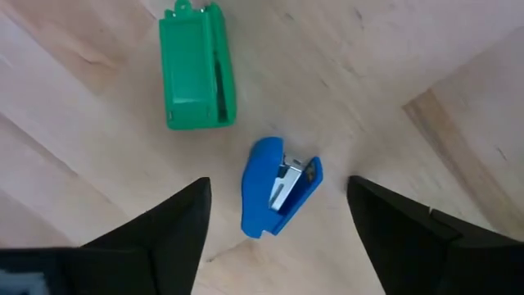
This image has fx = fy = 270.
Should I tell a person facing the camera to turn to their right from the green plastic stapler near (197, 67) to find the small blue plastic stapler near (278, 188)?
a. yes b. no
b. no
After img = np.flipud(img), which side of the green plastic stapler near (197, 67) is the small blue plastic stapler near (278, 188) on, right or left?
a. left b. right
b. right
